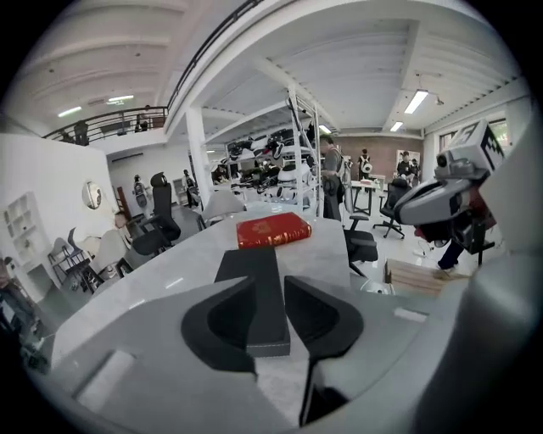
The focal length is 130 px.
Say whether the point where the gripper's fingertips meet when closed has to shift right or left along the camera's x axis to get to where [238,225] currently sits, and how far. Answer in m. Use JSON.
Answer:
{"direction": "left", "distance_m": 0.143}

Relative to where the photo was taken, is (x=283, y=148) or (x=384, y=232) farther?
(x=384, y=232)

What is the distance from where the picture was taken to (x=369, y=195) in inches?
109.66

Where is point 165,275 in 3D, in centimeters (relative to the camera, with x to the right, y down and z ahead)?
(-35.9, 21.1, 34.2)

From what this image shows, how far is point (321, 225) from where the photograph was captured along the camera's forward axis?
578 mm

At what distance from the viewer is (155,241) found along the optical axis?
1.187m

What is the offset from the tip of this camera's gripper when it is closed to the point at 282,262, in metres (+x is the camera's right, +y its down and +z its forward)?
(0.028, 0.095, 0.273)

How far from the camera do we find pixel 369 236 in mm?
1281

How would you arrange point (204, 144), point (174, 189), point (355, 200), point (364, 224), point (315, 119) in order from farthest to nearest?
point (174, 189) → point (355, 200) → point (364, 224) → point (204, 144) → point (315, 119)

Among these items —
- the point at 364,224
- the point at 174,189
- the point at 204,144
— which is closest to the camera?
the point at 204,144

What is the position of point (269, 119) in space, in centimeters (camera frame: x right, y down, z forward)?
(-1.5, -116.0, 135.5)

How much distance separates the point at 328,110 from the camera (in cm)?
308.2

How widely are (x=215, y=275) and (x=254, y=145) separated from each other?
1534mm

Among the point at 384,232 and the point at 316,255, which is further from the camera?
the point at 384,232

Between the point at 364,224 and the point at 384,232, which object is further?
the point at 364,224

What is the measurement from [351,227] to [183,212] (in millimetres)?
4643

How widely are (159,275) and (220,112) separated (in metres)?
3.776

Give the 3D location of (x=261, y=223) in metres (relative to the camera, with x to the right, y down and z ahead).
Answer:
(-0.038, 0.037, 0.546)

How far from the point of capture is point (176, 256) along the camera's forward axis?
44.1 centimetres

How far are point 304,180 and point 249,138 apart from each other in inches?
56.51

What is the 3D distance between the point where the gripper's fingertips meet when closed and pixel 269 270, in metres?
0.143

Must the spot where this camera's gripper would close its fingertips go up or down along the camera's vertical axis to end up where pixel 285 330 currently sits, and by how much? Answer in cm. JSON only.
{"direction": "down", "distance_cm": 10.0}

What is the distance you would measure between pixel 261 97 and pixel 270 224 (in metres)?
3.275

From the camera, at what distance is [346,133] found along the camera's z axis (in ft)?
14.906

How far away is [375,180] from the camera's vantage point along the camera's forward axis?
8.234 ft

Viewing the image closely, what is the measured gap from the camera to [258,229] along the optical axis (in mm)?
500

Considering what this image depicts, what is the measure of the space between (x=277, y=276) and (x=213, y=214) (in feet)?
4.260
